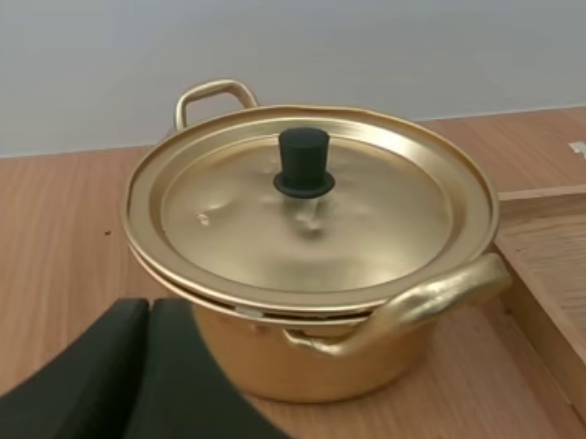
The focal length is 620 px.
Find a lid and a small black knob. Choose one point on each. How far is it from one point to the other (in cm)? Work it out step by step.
Lid: at (300, 212), depth ≈ 26.8 cm
Small black knob: at (304, 177), depth ≈ 27.5 cm
Gap in the image plane ≈ 1.5 cm
Depth gap = 27.5 - 26.8 = 0.7 cm
Total distance = √(gap in the image plane² + depth gap²) = √(1.5² + 0.7²) = 1.7 cm
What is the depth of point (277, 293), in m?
0.230
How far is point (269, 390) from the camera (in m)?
0.267
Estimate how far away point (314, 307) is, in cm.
21.7
